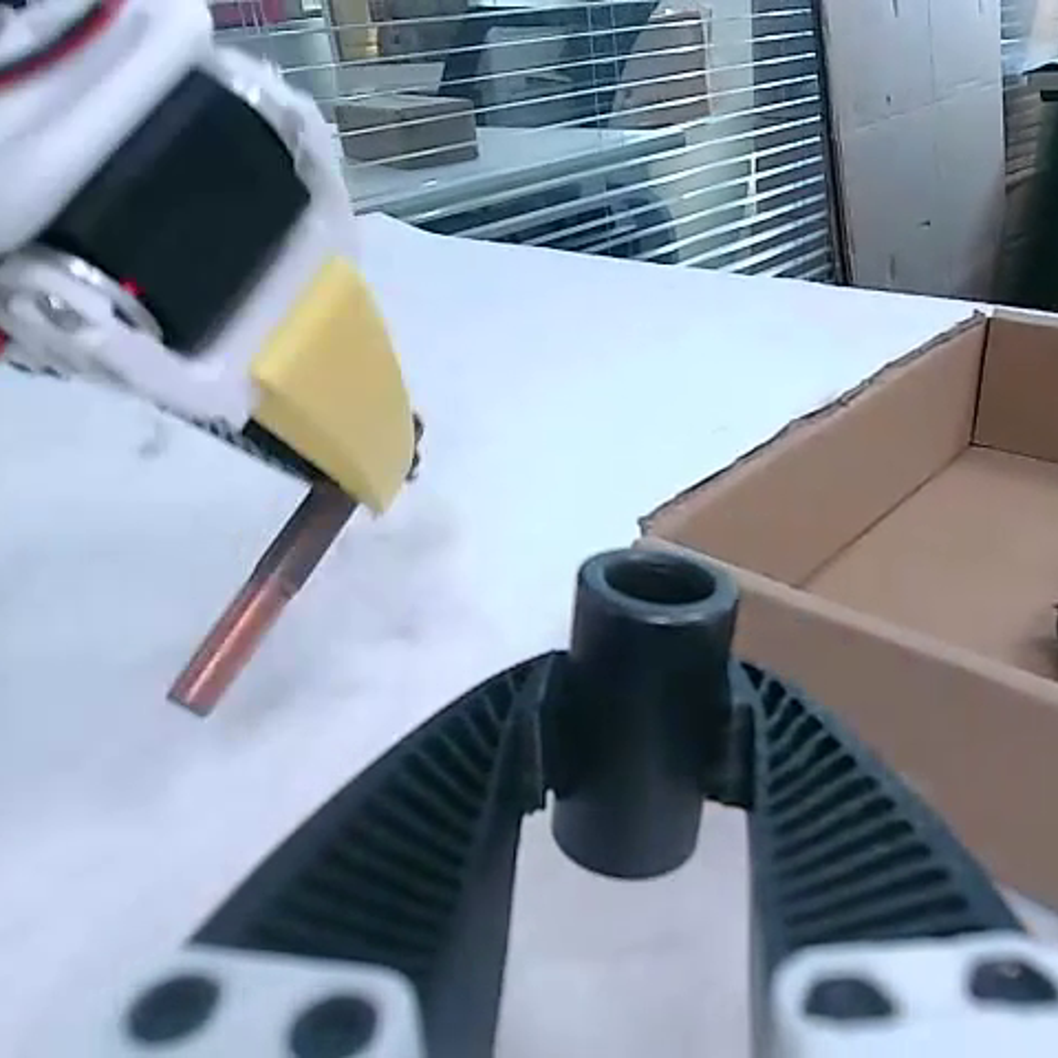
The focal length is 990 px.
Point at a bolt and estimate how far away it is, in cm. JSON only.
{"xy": [263, 607], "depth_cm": 19.0}
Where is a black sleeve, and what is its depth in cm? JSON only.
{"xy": [649, 706], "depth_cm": 11.2}
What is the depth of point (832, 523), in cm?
24.2
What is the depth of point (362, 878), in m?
0.088
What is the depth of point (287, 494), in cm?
32.8
